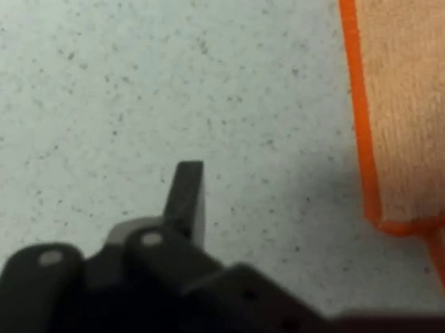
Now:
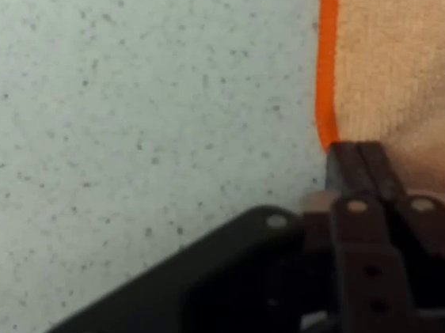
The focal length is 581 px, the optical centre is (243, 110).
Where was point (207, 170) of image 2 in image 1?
[218, 196]
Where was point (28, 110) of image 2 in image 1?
[73, 157]
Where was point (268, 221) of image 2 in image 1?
on the gripper
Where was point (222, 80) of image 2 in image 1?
[223, 122]
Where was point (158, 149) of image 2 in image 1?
hidden
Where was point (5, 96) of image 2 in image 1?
[55, 147]
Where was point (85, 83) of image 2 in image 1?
[114, 133]
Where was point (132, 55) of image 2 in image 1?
[149, 108]
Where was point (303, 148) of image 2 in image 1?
[295, 173]
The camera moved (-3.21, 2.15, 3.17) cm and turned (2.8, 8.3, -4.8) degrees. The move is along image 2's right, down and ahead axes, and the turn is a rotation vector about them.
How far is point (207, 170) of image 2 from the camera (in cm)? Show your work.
In image 1: (218, 196)
Lens distortion: small
Without the rotation = (218, 196) rotated by (-2.8, -8.3, 4.8) degrees = (123, 221)
Shift in x = 123 - 207 = -84 px
Pixels from centre = 123 - 243 = -120 px
Depth = (focal length * move right - pixels from centre * move ahead) / shift = (581 * (-3.21) - (-120) * 3.17) / (-84) = (-1865.01 - (-380.4)) / (-84) = -1484.61 / (-84) = 17.7 cm
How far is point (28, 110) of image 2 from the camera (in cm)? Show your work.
In image 1: (73, 157)
Lens distortion: small
Without the rotation = (73, 157) rotated by (-2.8, -8.3, 4.8) degrees = (-29, 170)
Shift in y = 170 - 110 = 60 px
Pixels from centre = 170 - 110 = 60 px
Depth = (focal length * move down - pixels from centre * move ahead) / shift = (581 * 2.15 - 60 * 3.17) / 60 = (1249.15 - 190.2) / 60 = 1058.95 / 60 = 17.6 cm
